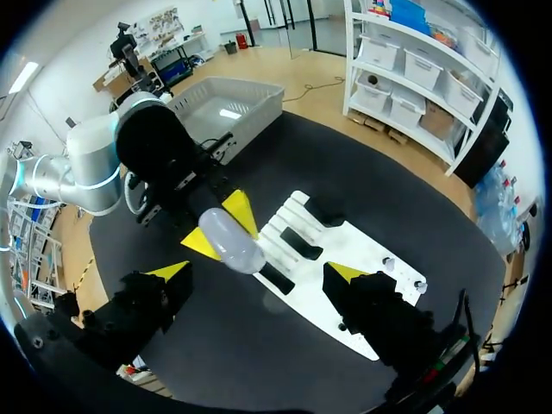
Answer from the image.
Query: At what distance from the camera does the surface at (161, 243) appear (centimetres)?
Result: roughly 32.1 centimetres
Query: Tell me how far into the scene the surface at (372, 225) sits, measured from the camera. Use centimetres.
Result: roughly 26.8 centimetres
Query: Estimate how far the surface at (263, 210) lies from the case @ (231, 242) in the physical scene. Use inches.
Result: roughly 8.3 inches
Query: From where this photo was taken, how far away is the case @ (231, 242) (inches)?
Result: roughly 4.3 inches
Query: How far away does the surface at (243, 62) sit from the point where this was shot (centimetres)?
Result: roughly 256.3 centimetres
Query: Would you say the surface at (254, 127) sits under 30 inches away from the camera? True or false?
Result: true
